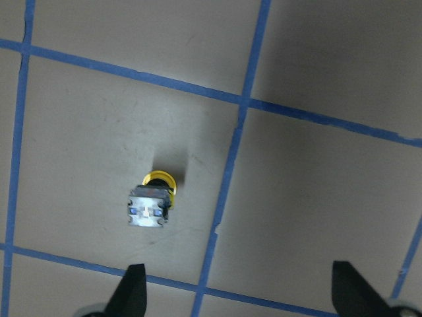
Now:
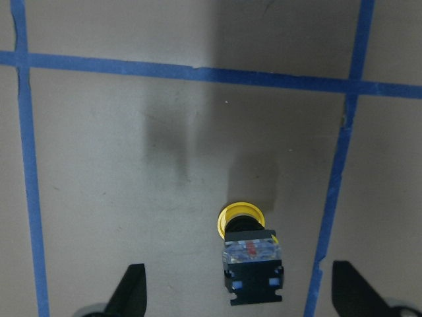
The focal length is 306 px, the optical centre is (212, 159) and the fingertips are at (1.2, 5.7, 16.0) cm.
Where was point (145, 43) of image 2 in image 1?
[108, 50]
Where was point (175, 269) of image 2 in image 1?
[109, 215]
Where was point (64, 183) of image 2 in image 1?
[40, 137]
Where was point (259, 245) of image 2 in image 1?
[156, 191]
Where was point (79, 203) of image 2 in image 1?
[48, 153]
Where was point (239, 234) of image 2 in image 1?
[148, 186]
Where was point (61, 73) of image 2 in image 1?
[50, 61]
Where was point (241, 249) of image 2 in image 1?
[143, 191]
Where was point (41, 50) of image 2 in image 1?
[40, 44]
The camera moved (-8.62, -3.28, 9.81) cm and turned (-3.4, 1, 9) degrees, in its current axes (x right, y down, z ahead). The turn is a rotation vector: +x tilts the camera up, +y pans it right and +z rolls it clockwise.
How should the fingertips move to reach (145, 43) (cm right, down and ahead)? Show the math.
In image 1: (108, 50)
Lens distortion: small
With the camera's turn undone = (108, 50) rotated by (3.4, -1, -9) degrees = (82, 47)
Shift in x = 82 - 145 = -63 px
Pixels from centre = 82 - 212 = -130 px
Depth = (focal length * move right - pixels from centre * move ahead) / shift = (306 * (-8.62) - (-130) * 9.81) / (-63) = (-2637.72 - (-1275.3)) / (-63) = -1362.42 / (-63) = 21.6 cm
Right of the camera = (x - centre x) * depth / focal length = (145 - 212) * 21.6 / 306 = -4.7 cm
Down from the camera = (y - centre y) * depth / focal length = (43 - 159) * 21.6 / 306 = -8.2 cm
From the fingertips = (right, down, depth) - fingertips = (-4.7, -8.2, 21.6) - (1.2, 5.7, 16.0) = (-5.9, -13.9, 5.6) cm
Between the fingers? no
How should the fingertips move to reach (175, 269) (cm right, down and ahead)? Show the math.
In image 1: (109, 215)
Lens distortion: small
With the camera's turn undone = (109, 215) rotated by (3.4, -1, -9) degrees = (113, 212)
Shift in x = 113 - 175 = -62 px
Pixels from centre = 113 - 212 = -99 px
Depth = (focal length * move right - pixels from centre * move ahead) / shift = (306 * (-8.62) - (-99) * 9.81) / (-62) = (-2637.72 - (-971.19)) / (-62) = -1666.53 / (-62) = 26.9 cm
Right of the camera = (x - centre x) * depth / focal length = (175 - 212) * 26.9 / 306 = -3.3 cm
Down from the camera = (y - centre y) * depth / focal length = (269 - 159) * 26.9 / 306 = 9.7 cm
From the fingertips = (right, down, depth) - fingertips = (-3.3, 9.7, 26.9) - (1.2, 5.7, 16.0) = (-4.5, 4.0, 10.9) cm
Between the fingers? no
